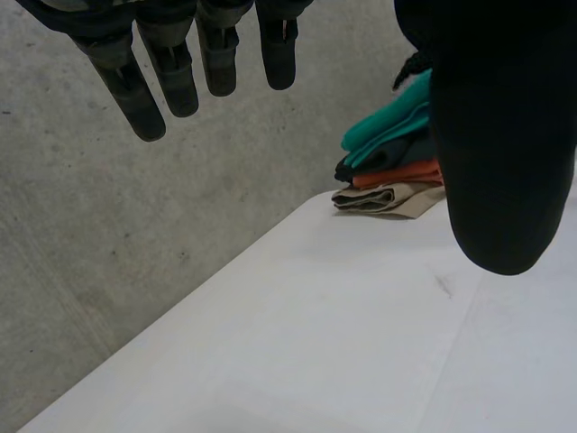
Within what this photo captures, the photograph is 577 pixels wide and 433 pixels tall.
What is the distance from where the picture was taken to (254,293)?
23.19 inches

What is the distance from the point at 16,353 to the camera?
52.8 cm

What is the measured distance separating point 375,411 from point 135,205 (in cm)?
55.9

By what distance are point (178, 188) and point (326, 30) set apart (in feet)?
2.507

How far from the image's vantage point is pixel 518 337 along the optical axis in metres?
0.296

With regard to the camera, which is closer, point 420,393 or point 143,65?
point 420,393

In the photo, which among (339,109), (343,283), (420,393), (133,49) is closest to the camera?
(420,393)

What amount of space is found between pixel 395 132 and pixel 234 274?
407mm

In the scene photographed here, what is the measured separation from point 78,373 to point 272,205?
54.1cm

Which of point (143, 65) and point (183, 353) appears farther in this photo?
point (143, 65)

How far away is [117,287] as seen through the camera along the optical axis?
2.090 feet

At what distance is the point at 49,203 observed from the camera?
0.575m

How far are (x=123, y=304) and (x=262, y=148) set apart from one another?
0.490 metres

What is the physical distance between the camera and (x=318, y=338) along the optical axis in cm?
40.8

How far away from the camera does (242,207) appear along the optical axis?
0.848m

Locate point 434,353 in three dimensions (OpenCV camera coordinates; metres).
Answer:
(0.131, 0.121, 0.319)

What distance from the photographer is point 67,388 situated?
56.8 cm

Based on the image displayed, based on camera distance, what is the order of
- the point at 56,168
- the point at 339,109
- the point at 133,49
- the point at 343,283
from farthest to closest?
the point at 339,109, the point at 133,49, the point at 56,168, the point at 343,283

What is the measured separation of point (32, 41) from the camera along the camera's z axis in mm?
578

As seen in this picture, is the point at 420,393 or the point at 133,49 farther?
the point at 133,49

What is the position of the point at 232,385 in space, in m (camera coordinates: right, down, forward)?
(-0.065, 0.187, 0.397)

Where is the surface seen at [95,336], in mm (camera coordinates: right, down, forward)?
(-334, 200, 603)

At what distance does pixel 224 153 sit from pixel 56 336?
487mm
